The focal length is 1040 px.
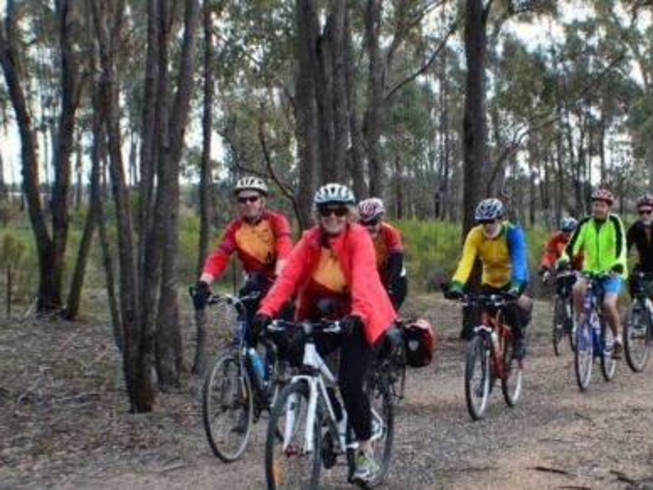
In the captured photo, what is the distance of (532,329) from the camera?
18116mm

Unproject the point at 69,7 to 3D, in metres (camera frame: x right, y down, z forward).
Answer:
(-3.86, -3.58, 15.93)

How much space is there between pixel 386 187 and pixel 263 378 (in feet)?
152

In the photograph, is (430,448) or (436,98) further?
(436,98)

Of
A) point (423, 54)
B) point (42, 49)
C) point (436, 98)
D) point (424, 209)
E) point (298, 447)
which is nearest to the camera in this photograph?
point (298, 447)

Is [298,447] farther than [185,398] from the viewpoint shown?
No

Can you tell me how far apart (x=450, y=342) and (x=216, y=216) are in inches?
1096

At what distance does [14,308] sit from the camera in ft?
68.8

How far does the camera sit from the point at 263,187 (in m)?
8.24

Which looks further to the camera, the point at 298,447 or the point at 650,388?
the point at 650,388

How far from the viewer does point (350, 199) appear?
19.9 ft

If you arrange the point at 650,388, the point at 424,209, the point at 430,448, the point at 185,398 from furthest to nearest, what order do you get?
the point at 424,209, the point at 185,398, the point at 650,388, the point at 430,448

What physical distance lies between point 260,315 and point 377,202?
11.0 feet

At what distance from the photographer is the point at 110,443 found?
362 inches

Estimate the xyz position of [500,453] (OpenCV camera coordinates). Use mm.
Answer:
(1196, 1432, 7116)

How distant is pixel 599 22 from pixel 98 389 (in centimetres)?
2915

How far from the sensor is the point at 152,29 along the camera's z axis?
33.0 ft

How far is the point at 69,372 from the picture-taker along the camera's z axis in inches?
542

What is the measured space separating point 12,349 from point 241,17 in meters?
10.7

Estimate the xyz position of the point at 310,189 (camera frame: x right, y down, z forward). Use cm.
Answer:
(-20, -72, 1347)

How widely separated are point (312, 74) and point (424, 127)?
34.2 metres

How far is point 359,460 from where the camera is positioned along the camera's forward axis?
5.91m

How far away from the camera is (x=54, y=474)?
8.00 meters
